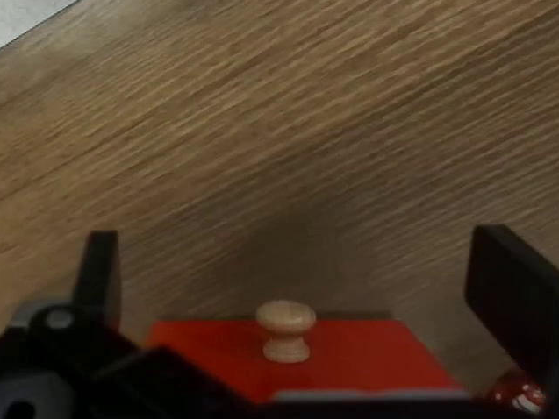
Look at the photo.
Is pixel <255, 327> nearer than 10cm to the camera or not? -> no
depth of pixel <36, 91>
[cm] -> around 27.4cm
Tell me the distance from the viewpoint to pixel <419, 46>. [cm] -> around 28.3cm
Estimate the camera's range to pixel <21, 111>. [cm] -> around 27.6cm
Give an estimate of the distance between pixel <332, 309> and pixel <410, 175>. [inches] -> around 2.8in
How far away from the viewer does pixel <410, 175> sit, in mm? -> around 295mm
